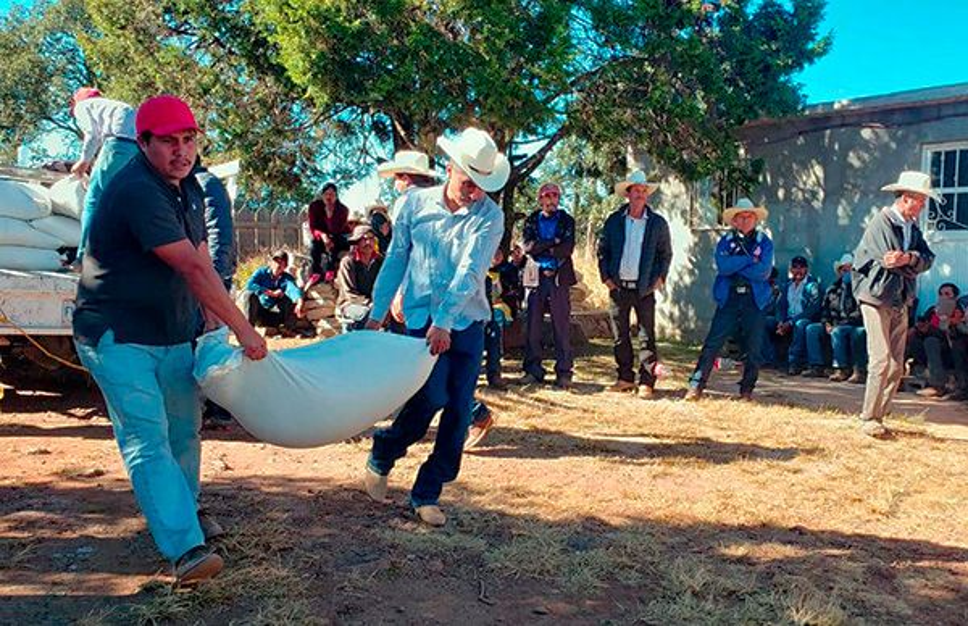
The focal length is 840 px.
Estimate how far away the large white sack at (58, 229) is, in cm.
645.7
